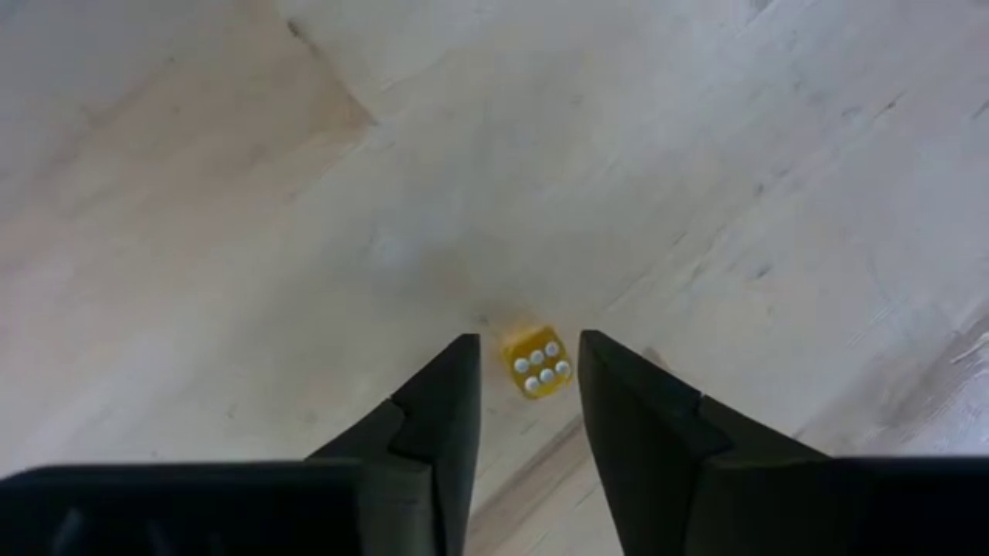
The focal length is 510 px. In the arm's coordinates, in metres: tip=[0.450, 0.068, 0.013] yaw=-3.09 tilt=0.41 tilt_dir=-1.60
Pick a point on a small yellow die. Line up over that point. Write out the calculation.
Small yellow die: at (533, 363)
Spot straight below the gripper: (531, 353)
Offset right in the picture ≈ 0.001 m
Offset up in the picture ≈ -0.002 m
Picture right, in the arm's axes = (cos(yaw), sin(yaw)) = (cos(-3.09), sin(-3.09)) = (-0.999, -0.052)
Picture up, in the arm's axes = (-sin(yaw), cos(yaw)) = (0.052, -0.999)
Move = offset right × picture right + offset up × picture up = 0.001 × (-0.999, -0.052) + (-0.002) × (0.052, -0.999) = (-0.001, 0.002) m
Goal = tip + move = (0.450, 0.068) + (-0.001, 0.002) = (0.449, 0.070) m
Length of the move = √((-0.001)² + 0.002²) = 0.002 m
Lined up already (within 0.02 m)? 0.002 < 0.02, so yes
